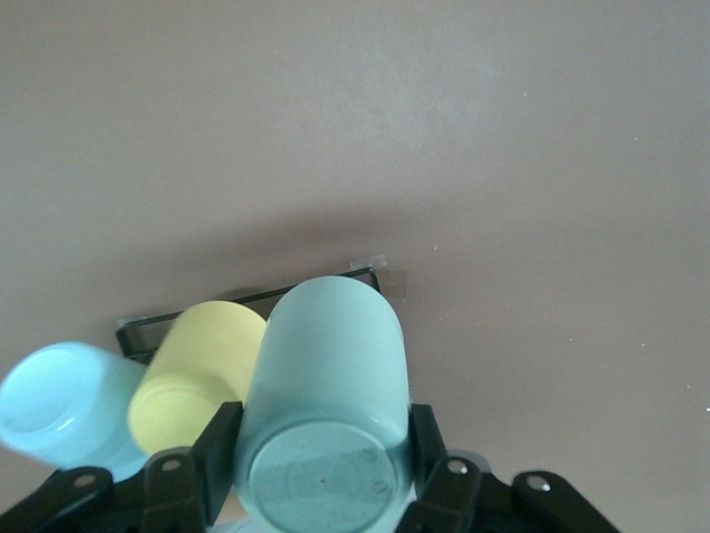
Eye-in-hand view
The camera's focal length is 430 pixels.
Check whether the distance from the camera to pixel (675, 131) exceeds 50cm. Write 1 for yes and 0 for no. 0
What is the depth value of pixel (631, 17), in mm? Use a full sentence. In camera coordinates, pixel (631, 17) has a depth of 319mm.
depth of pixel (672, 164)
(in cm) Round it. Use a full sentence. The distance between the lens and pixel (672, 164) is 35cm.
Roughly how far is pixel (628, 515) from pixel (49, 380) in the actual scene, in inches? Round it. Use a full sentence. The distance from pixel (628, 515) to pixel (49, 380) is 20in.
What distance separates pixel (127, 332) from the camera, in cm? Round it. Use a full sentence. From the viewpoint of this photo, pixel (127, 332) is 37cm away.
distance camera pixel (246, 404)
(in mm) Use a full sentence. The camera is separated from pixel (246, 404) by 144mm.
